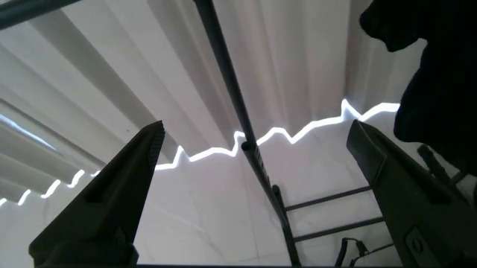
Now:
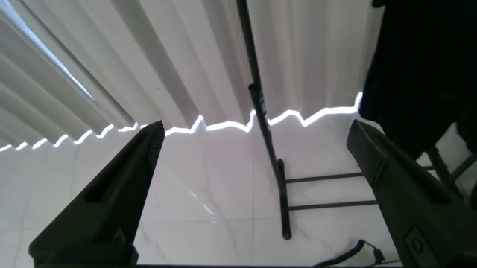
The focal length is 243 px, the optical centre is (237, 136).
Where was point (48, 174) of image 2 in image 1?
[14, 241]
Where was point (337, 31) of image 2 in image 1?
[316, 46]
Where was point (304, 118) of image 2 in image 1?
[291, 135]
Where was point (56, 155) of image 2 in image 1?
[22, 212]
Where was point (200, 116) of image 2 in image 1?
[180, 147]
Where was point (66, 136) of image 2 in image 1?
[29, 191]
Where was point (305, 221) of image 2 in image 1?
[314, 251]
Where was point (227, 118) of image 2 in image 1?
[210, 145]
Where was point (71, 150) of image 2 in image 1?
[39, 204]
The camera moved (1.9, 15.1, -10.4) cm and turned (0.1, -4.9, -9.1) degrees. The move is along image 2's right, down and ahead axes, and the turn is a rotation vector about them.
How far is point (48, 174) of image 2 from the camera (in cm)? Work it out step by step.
Match in image 1: (14, 241)
Lens distortion: small
Without the rotation = (14, 241) rotated by (-0.1, 4.9, 9.1) degrees = (37, 202)
Parallax in y = 202 - 174 = 28 px
Pixels from centre = 202 - 136 = 66 px
Depth = (focal length * move down - pixels from centre * move ahead) / parallax = (243 * 15.1 - 66 * (-10.4)) / 28 = (3669.3 - (-686.4)) / 28 = 4355.7 / 28 = 155.6 cm
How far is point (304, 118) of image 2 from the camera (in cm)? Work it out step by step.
Match in image 1: (291, 135)
Lens distortion: small
Without the rotation = (291, 135) rotated by (-0.1, 4.9, 9.1) degrees = (313, 146)
Parallax in y = 146 - 118 = 28 px
Pixels from centre = 146 - 136 = 10 px
Depth = (focal length * move down - pixels from centre * move ahead) / parallax = (243 * 15.1 - 10 * (-10.4)) / 28 = (3669.3 - (-104)) / 28 = 3773.3 / 28 = 134.8 cm
